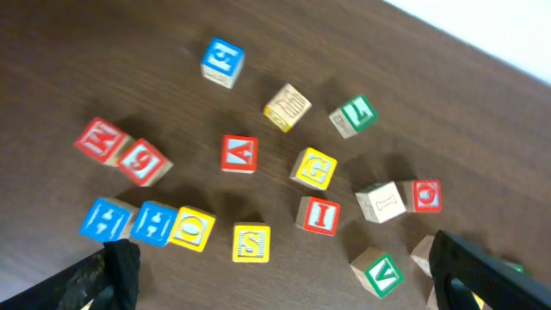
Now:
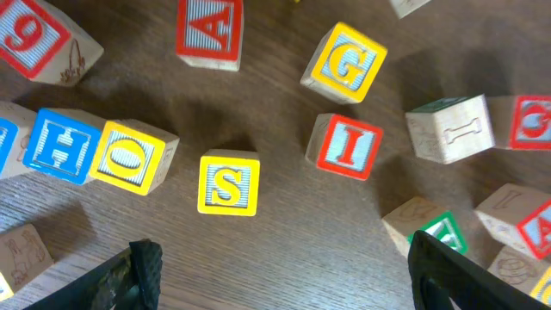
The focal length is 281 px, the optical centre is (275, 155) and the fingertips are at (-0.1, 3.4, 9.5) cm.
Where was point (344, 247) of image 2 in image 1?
[327, 287]
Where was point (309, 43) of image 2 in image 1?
[293, 154]
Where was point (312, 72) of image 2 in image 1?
[296, 174]
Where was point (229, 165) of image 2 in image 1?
[251, 230]
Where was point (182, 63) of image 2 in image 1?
[219, 170]
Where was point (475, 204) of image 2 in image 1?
[409, 251]
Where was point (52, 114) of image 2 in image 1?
[150, 205]
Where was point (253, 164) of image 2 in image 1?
[266, 229]
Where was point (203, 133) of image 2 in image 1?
[231, 213]
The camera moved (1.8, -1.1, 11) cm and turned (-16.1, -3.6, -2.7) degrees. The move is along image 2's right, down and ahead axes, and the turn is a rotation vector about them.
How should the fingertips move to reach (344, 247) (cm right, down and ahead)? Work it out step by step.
Same point in image 1: (327, 287)
Lens distortion: small
Without the rotation = (327, 287) rotated by (16.1, 3.6, 2.7) degrees = (336, 203)
Shift in y = 203 − 247 = -44 px
Pixels from centre = 203 − 155 = 48 px
Depth = (focal length × move down − pixels from centre × move ahead) / shift = (281 × (-1.1) − 48 × 11) / (-44) = (-309.1 − 528) / (-44) = -837.1 / (-44) = 19.0 cm
Right of the camera = (x − centre x) × depth / focal length = (344 − 275) × 19.0 / 281 = 4.7 cm
Down from the camera = (y − centre y) × depth / focal length = (247 − 155) × 19.0 / 281 = 6.2 cm
From the fingertips = (right, down, depth) − fingertips = (4.7, 6.2, 19.0) − (-0.1, 3.4, 9.5) = (4.8, 2.8, 9.5) cm
Is that point where the fingertips would close? no
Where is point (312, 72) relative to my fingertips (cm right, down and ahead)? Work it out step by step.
Same point in image 1: (296, 174)
Lens distortion: small
Without the rotation = (296, 174) rotated by (16.1, 3.6, 2.7) degrees = (316, 95)
Shift in y = 95 − 72 = 23 px
Pixels from centre = 95 − 155 = -60 px
Depth = (focal length × move down − pixels from centre × move ahead) / shift = (281 × (-1.1) − (-60) × 11) / 23 = (-309.1 − (-660)) / 23 = 350.9 / 23 = 15.3 cm
Right of the camera = (x − centre x) × depth / focal length = (312 − 275) × 15.3 / 281 = 2.0 cm
Down from the camera = (y − centre y) × depth / focal length = (72 − 155) × 15.3 / 281 = -4.5 cm
From the fingertips = (right, down, depth) − fingertips = (2.0, -4.5, 15.3) − (-0.1, 3.4, 9.5) = (2.1, -7.9, 5.8) cm
Is that point where the fingertips would close? no
